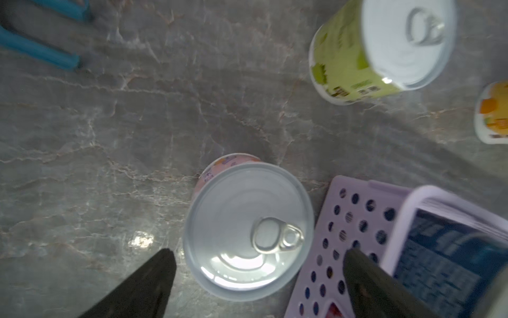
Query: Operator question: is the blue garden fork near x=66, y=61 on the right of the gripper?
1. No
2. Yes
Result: 1
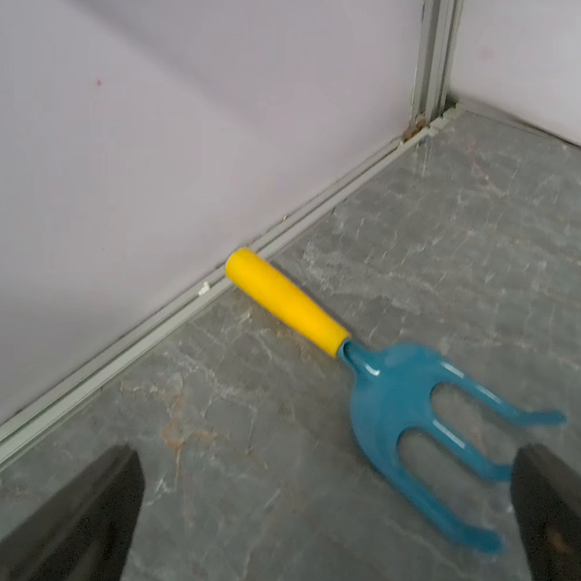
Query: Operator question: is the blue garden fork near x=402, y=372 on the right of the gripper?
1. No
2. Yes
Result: 2
